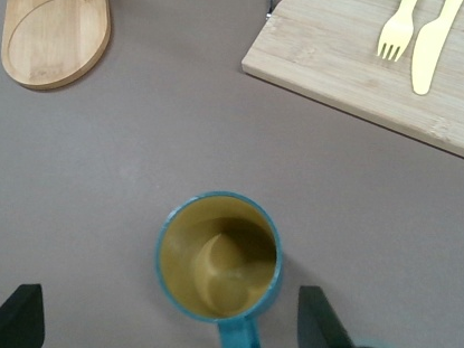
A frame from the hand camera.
Operator: Along the gripper frame's vertical axis, how far is the handle seen at x=237, y=335 from where the gripper points?
Robot: 62 mm down relative to the gripper axis.
Operator: What's the horizontal offset of the handle seen at x=237, y=335 from the tool tip in this view?
Robot: Estimate: 34 mm right.
Operator: So is the cup left of the fingers, or right of them?
Robot: Right, judging by the image.
